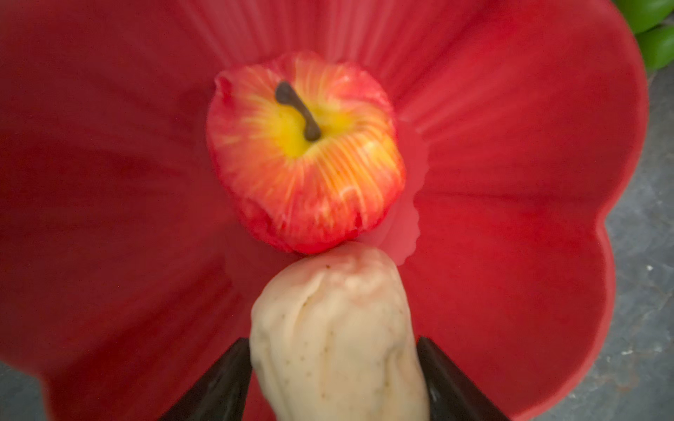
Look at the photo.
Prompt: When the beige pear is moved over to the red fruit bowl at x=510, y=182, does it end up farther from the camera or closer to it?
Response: Farther.

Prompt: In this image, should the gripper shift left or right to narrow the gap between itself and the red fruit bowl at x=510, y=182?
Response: Right.

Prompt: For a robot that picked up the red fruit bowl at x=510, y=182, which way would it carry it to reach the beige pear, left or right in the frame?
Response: Left.

